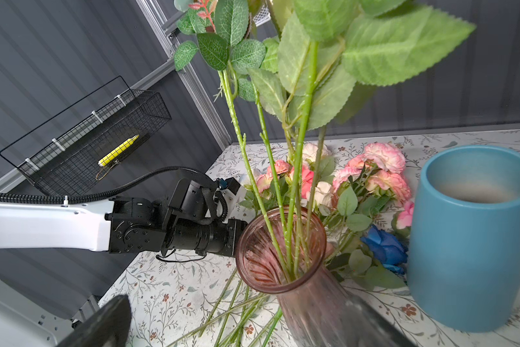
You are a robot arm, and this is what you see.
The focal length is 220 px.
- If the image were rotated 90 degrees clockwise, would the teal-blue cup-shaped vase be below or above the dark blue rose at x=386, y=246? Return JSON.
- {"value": "below"}
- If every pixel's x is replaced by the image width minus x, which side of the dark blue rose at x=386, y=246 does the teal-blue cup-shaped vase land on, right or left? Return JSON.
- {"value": "left"}
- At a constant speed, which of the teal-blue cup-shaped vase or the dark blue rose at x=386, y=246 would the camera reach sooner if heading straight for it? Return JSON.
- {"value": "the teal-blue cup-shaped vase"}
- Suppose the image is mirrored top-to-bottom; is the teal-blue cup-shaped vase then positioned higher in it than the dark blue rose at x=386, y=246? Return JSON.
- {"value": "no"}
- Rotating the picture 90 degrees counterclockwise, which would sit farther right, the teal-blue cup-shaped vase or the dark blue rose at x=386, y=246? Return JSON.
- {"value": "the dark blue rose"}
